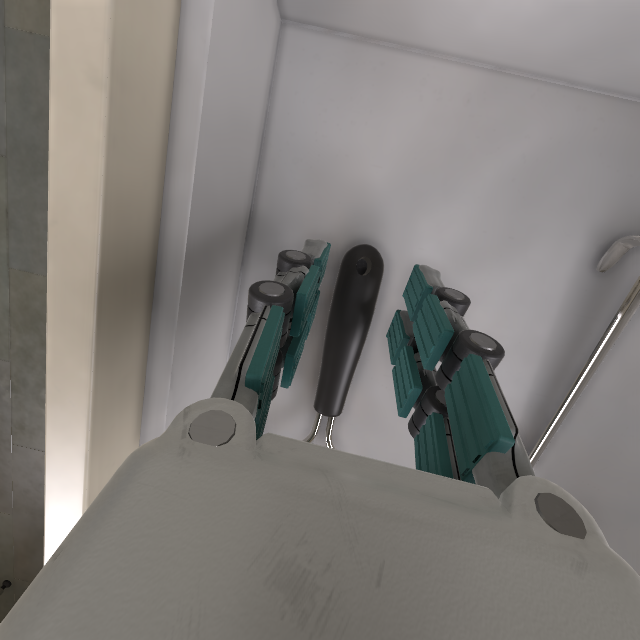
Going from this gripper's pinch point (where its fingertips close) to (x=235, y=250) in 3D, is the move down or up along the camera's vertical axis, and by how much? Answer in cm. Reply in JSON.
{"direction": "up", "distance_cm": 3.8}

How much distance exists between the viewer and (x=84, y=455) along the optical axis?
11.1 cm

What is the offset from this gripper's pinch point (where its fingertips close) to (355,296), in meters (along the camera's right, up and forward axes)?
(0.001, 0.009, 0.029)

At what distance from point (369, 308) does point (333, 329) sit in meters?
0.026

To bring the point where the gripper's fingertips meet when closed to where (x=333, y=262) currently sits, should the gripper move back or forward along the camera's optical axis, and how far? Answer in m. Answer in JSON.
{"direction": "forward", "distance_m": 0.049}

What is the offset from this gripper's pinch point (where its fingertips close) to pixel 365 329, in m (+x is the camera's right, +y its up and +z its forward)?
(0.008, -0.011, 0.034)

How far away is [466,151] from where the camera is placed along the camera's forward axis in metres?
0.178

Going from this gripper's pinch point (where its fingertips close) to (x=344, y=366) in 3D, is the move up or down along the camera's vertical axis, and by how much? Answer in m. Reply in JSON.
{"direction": "down", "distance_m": 0.034}

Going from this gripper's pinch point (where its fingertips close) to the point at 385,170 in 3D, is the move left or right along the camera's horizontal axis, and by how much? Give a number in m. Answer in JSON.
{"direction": "right", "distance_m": 0.021}

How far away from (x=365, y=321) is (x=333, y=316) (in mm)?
20

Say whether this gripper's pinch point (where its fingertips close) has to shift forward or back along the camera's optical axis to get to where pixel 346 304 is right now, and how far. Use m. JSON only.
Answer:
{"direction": "forward", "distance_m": 0.030}

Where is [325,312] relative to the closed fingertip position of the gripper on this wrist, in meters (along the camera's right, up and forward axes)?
(-0.016, 0.000, 0.057)

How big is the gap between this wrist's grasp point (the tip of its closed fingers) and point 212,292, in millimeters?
82

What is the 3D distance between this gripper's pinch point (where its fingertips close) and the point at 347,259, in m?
0.044

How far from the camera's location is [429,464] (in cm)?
9.6

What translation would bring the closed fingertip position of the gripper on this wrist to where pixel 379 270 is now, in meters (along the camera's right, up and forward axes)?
(0.016, 0.025, 0.029)

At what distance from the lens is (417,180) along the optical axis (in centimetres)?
18.3

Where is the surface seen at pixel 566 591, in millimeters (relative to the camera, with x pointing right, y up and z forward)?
(33, -37, 40)

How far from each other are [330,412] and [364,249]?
106 millimetres

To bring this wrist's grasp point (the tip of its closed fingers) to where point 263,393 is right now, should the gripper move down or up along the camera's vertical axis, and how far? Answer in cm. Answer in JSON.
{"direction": "down", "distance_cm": 2.3}
